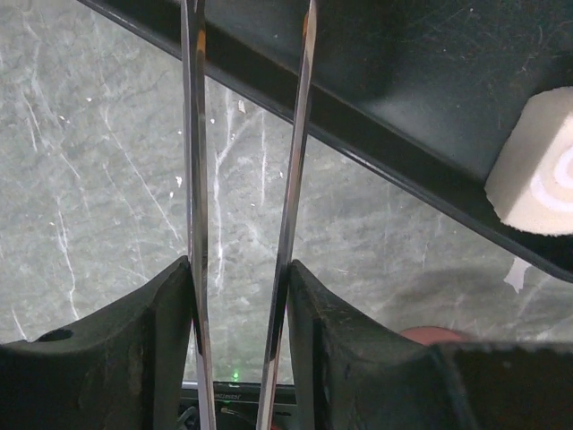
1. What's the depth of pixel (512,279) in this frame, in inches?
~9.5in
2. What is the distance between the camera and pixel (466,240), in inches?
~9.1in
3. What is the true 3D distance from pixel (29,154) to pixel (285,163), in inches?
~7.1in
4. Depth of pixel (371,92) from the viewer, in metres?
~0.194m
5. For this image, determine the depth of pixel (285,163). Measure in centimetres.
~22.5cm
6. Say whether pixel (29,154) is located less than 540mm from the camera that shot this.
Yep
